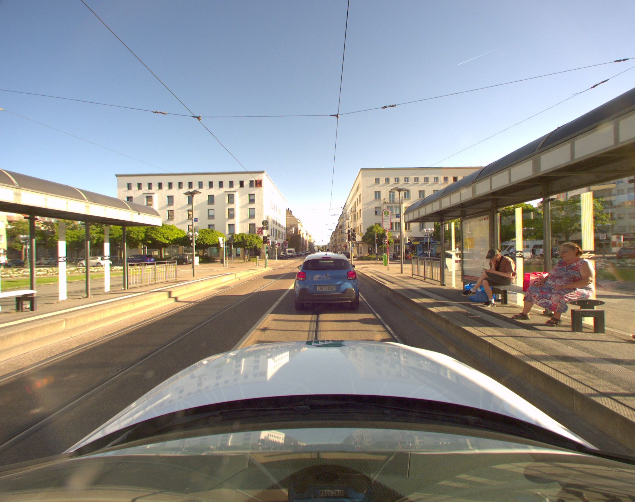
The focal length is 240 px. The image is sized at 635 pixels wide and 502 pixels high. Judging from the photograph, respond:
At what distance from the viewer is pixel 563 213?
58.1 meters

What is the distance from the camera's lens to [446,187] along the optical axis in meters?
5.91

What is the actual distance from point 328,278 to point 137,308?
16.4ft

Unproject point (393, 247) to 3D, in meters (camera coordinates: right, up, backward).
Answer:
(14.48, 0.50, -48.06)

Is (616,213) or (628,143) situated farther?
(616,213)

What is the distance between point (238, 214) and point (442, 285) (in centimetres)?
4634

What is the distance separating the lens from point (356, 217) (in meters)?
56.1

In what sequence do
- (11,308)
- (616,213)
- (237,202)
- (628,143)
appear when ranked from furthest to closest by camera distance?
(616,213) > (237,202) > (11,308) > (628,143)

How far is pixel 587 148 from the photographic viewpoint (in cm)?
256

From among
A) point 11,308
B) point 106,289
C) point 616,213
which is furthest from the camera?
point 616,213

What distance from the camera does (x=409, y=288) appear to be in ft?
23.5

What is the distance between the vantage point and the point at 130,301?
20.1 feet

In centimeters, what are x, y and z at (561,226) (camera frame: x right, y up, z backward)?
(5826, 557, -5786)

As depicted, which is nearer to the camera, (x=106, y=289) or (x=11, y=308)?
(x=11, y=308)

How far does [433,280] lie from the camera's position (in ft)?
31.1

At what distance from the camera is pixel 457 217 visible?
7.47m

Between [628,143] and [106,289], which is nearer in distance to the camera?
[628,143]

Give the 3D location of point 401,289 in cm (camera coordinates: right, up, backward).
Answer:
(237, -117, -707)

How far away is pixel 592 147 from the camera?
251 centimetres

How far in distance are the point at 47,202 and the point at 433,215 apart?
10291 millimetres

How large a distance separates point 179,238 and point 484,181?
44776 millimetres

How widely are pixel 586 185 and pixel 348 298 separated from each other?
460cm

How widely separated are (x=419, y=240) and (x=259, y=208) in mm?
31195
